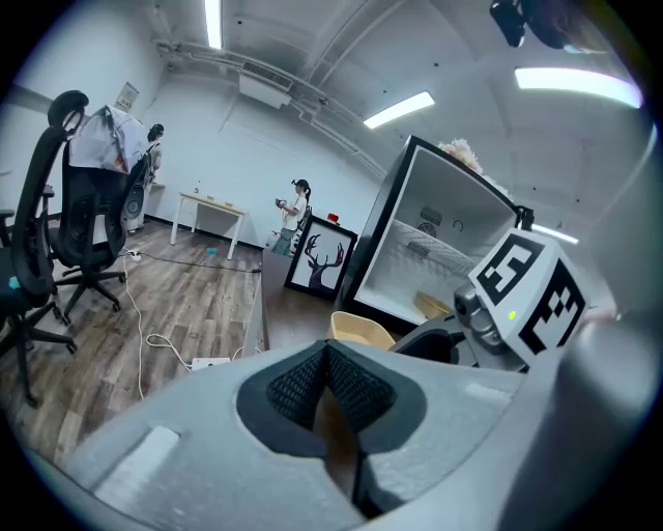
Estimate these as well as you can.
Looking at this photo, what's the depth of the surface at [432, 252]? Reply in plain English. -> Around 530mm.
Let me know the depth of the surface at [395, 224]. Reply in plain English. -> I'd say 390mm.
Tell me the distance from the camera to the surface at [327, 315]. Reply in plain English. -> It's about 350mm away.
